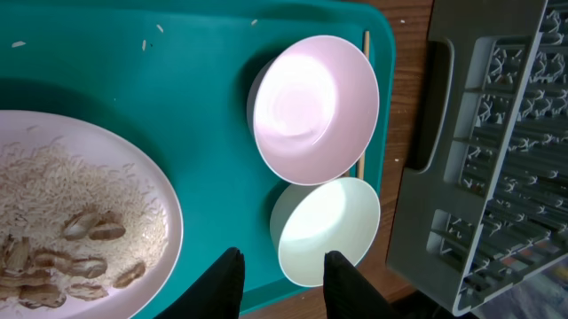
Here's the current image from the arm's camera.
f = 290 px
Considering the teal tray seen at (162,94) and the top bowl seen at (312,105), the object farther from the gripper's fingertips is the top bowl.
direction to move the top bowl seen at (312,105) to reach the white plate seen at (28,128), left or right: left
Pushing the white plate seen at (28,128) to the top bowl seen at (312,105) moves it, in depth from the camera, farther
